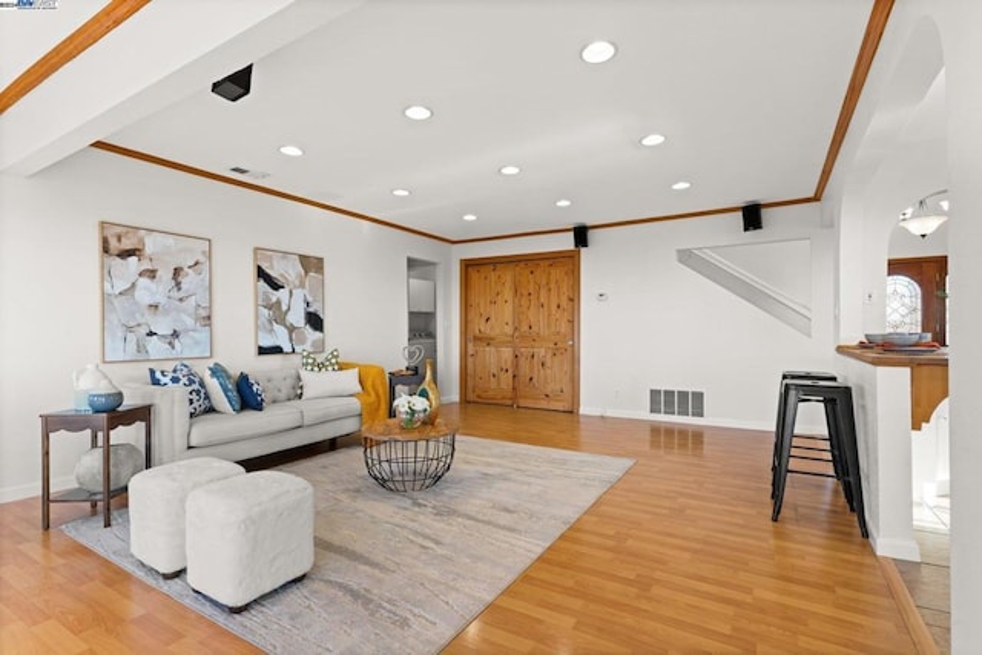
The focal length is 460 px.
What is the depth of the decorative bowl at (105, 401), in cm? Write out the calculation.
Edge pixels: (87, 402), (123, 399)
Real size ≈ 21.5 cm
Apparent size = sqrt((123 - 87)^2 + (402 - 399)^2) = 36 px
Depth = focal length * real size / apparent size = 460 * 21.5 / 36 = 274.7 cm
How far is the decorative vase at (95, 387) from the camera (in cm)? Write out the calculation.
Edge pixels: (74, 395), (121, 395)
Real size ≈ 28.8 cm
Apparent size = 121 - 74 = 47 px
Depth = focal length * real size / apparent size = 460 * 28.8 / 47 = 281.9 cm
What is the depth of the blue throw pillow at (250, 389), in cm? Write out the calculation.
Edge pixels: (247, 373), (253, 410)
Real size ≈ 31.3 cm
Apparent size = sqrt((253 - 247)^2 + (410 - 373)^2) = 37 px
Depth = focal length * real size / apparent size = 460 * 31.3 / 37 = 389.1 cm
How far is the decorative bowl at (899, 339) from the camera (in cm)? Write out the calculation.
Edge pixels: (882, 338), (920, 339)
Real size ≈ 19.6 cm
Apparent size = sqrt((920 - 882)^2 + (339 - 338)^2) = 38 px
Depth = focal length * real size / apparent size = 460 * 19.6 / 38 = 237.3 cm
